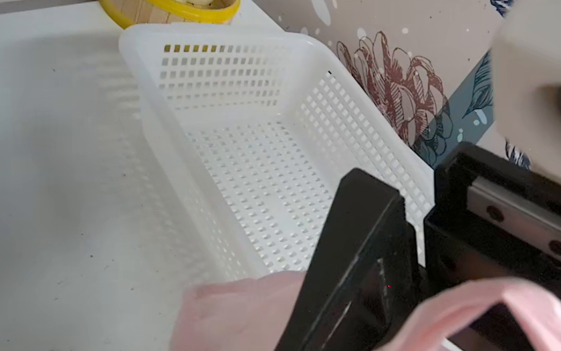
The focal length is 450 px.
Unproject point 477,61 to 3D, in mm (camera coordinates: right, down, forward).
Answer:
(324, -176, 691)

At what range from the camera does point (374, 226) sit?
11.3cm

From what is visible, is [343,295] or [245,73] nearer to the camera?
[343,295]

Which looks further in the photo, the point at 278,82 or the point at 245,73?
the point at 278,82

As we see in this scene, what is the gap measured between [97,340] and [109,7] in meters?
0.40

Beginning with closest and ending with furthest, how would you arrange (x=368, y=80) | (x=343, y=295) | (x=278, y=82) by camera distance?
1. (x=343, y=295)
2. (x=278, y=82)
3. (x=368, y=80)

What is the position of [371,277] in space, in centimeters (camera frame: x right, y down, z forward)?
(2.5, 2.5, 11.7)

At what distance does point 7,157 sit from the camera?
46.0 centimetres

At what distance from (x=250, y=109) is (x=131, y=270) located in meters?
0.25

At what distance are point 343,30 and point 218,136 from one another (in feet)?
1.21

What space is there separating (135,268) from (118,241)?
2.9cm

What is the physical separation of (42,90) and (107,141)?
0.255ft

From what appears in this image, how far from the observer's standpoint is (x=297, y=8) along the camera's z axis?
0.85 metres

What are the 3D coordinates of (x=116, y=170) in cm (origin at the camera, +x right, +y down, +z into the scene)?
(-15.0, -0.4, 49.3)

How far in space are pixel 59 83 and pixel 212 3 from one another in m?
0.25

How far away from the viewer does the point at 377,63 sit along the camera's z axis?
801mm

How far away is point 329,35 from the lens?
2.749 ft

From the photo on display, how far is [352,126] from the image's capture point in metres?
0.57

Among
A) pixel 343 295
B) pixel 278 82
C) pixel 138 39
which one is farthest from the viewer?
pixel 278 82

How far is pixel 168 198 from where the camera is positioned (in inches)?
19.37

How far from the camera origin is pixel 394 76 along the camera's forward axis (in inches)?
31.17

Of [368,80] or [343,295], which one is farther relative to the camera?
[368,80]

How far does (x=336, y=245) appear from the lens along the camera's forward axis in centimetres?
11.4
